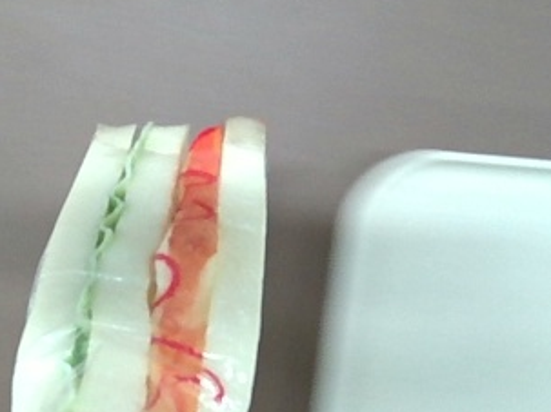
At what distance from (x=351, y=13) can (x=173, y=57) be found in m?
0.071

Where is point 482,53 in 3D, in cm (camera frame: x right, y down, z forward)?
(7.9, -5.9, 29.8)

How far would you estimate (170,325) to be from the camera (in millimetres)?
126

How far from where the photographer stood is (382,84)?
29.6 centimetres

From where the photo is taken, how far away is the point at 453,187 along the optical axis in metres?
0.302

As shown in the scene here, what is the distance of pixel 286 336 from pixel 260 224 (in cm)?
17.1

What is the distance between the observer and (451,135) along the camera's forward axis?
0.988ft

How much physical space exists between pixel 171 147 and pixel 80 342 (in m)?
0.053

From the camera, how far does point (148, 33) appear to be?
285mm

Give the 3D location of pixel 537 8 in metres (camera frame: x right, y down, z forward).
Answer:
(0.099, -0.075, 0.298)

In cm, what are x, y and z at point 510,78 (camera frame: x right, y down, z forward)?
(9.1, -4.9, 30.0)

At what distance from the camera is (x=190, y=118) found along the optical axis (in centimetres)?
29.0

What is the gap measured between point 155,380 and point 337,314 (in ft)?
0.634

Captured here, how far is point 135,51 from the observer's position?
0.935 feet

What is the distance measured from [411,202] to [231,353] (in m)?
0.188

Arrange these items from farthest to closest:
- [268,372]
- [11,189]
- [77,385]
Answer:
[268,372], [11,189], [77,385]

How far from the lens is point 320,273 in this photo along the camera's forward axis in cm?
30.4

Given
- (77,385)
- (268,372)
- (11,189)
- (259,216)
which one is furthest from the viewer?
(268,372)

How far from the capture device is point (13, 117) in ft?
0.929

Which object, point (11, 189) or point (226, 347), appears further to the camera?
point (11, 189)
